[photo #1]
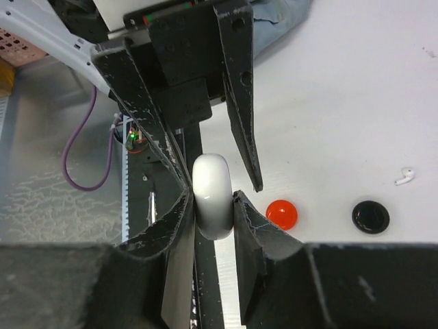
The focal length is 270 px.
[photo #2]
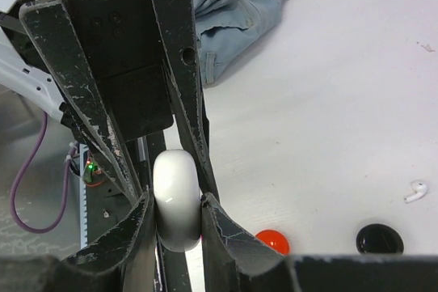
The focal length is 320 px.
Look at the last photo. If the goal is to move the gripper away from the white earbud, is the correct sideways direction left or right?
left
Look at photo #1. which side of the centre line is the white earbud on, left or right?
right
